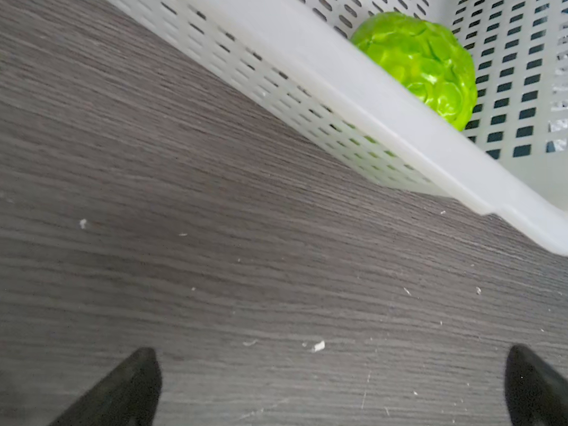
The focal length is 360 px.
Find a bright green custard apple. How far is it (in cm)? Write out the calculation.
Position in the image: (409, 45)
Opposite edges: (374, 16), (476, 99)
Size in pixels = sqrt((476 - 374)**2 + (99 - 16)**2) = 132 px
Real size ~ 5.8 cm
Distance = focal length * real size / size in pixels = 360 * 5.8 / 132 = 15.8 cm
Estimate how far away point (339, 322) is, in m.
0.180
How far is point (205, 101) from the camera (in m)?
0.172
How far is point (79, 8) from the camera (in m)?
0.154
